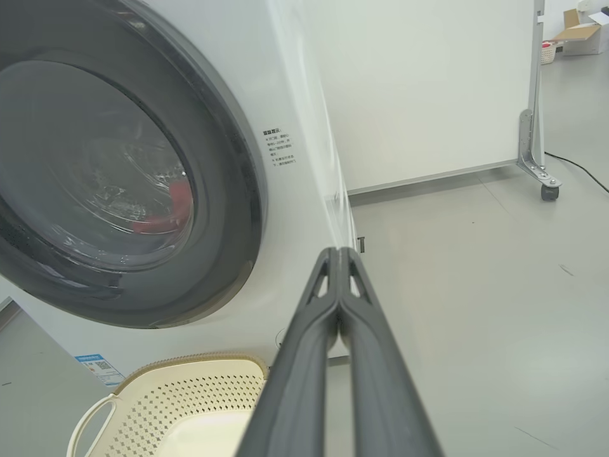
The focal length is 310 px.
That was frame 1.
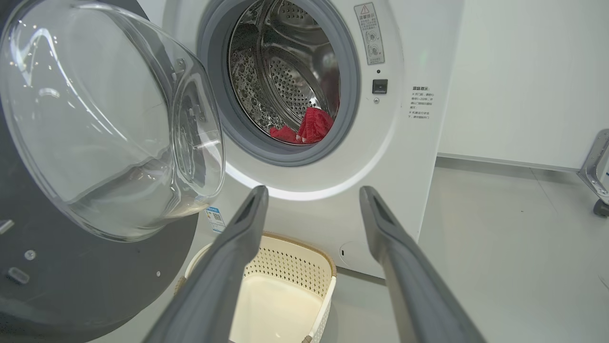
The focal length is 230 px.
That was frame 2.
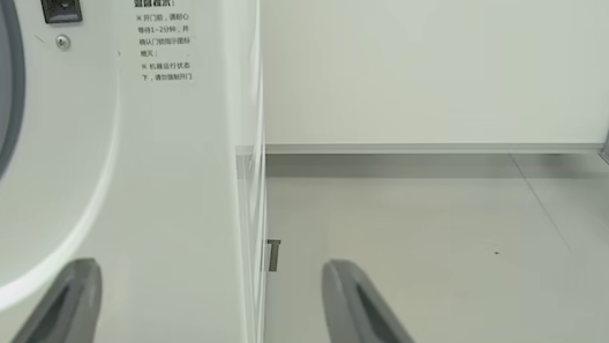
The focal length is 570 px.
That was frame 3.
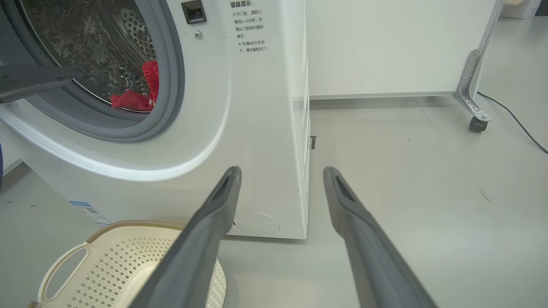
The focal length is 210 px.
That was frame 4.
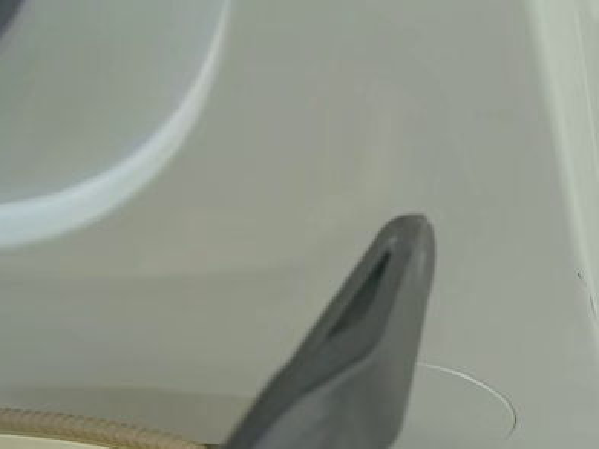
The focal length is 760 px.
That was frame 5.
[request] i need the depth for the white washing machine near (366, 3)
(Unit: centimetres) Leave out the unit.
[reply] 23.3
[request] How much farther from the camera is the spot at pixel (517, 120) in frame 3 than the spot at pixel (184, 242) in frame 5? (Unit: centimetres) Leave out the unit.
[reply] 66.1
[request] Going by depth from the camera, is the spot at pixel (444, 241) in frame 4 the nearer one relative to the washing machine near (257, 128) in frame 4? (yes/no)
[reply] No.
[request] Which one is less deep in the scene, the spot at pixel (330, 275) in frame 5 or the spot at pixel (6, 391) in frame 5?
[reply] spot at pixel (330, 275) in frame 5
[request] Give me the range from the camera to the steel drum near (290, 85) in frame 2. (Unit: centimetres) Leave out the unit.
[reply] 77.2
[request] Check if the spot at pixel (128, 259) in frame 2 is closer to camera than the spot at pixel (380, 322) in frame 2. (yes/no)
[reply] Yes.
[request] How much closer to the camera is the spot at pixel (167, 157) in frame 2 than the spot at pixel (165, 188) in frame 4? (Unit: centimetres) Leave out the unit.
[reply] 13.8
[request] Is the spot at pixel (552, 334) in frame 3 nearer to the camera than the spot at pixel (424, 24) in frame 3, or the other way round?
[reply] spot at pixel (552, 334) in frame 3
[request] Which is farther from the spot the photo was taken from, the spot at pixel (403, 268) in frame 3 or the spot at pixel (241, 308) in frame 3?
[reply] spot at pixel (403, 268) in frame 3
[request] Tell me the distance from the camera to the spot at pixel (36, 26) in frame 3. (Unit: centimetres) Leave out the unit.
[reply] 31.9
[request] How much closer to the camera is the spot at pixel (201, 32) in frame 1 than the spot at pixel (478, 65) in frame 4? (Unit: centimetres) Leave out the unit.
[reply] 35.6
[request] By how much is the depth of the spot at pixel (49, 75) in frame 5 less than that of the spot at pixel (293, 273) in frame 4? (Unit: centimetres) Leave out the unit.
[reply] 12.1
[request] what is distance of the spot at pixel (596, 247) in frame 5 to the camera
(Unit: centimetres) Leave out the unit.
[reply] 30.0
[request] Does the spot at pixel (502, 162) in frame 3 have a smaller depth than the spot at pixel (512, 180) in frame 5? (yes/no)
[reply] No.
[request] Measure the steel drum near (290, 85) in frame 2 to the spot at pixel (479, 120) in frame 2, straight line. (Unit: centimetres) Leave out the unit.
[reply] 67.8
